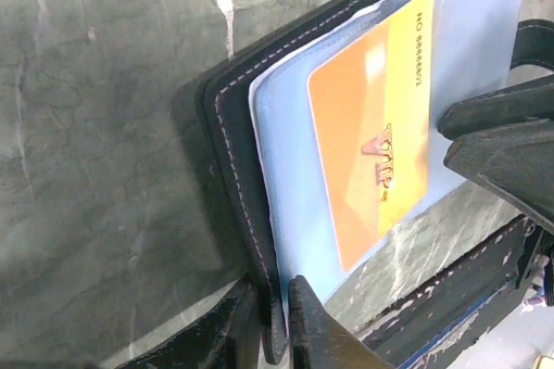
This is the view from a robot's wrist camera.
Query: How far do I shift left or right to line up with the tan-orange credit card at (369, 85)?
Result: 0.029 metres to the right
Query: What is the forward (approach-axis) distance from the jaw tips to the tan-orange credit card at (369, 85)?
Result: 0.040 metres
